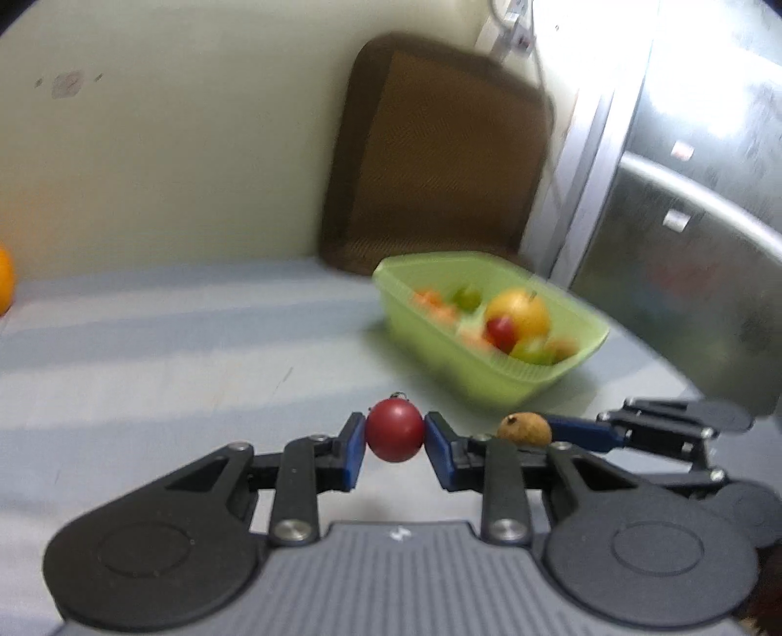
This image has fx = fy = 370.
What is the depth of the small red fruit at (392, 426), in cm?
15.4
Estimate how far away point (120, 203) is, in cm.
28.5
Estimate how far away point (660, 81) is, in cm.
37.4
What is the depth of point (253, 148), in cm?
33.7
